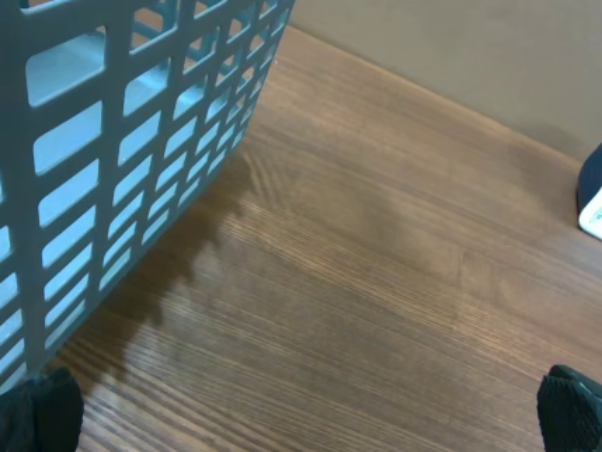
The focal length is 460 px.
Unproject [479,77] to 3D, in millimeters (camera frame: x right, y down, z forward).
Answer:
(233, -193, 585)

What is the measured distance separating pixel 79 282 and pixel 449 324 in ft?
0.851

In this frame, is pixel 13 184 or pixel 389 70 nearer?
pixel 13 184

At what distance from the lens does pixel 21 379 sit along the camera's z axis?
19.6 centimetres

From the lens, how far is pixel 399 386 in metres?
0.297

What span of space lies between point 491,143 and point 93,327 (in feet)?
1.610

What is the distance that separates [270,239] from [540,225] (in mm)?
300

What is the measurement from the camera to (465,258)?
40.1 cm

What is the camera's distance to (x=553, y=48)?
1.752 feet

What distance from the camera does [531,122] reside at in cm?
59.7

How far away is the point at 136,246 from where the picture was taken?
256 millimetres

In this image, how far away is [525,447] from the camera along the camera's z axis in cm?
29.2

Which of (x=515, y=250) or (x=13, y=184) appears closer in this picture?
(x=13, y=184)

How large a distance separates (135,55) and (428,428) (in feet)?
0.868

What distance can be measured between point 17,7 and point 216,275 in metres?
0.240

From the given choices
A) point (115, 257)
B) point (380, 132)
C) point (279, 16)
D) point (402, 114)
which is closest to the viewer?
point (115, 257)

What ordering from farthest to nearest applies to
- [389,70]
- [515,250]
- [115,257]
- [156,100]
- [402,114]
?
[389,70] → [402,114] → [515,250] → [115,257] → [156,100]

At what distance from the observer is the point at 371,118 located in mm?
516

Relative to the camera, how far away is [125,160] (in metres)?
0.169

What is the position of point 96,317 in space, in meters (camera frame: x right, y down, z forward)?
(-0.121, 0.055, 0.273)

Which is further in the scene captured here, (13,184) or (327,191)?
(327,191)

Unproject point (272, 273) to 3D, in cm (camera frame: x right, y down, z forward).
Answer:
(-2.0, 3.4, 33.1)

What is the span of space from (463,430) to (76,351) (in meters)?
0.241
